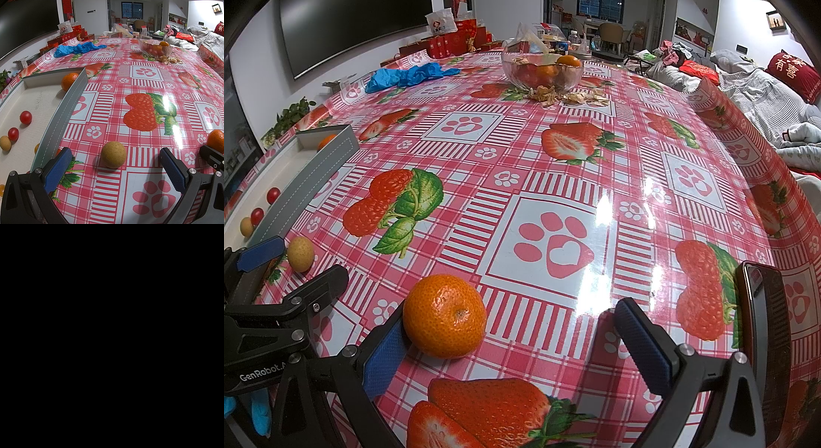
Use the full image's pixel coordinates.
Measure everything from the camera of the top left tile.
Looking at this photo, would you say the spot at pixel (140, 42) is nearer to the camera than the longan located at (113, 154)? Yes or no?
no
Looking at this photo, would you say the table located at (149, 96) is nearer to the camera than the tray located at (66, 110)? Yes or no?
no
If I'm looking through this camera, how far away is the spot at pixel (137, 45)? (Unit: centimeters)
42
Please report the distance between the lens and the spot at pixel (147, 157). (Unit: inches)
4
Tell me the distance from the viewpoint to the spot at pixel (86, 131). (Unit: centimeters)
13
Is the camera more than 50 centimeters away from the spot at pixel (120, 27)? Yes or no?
yes
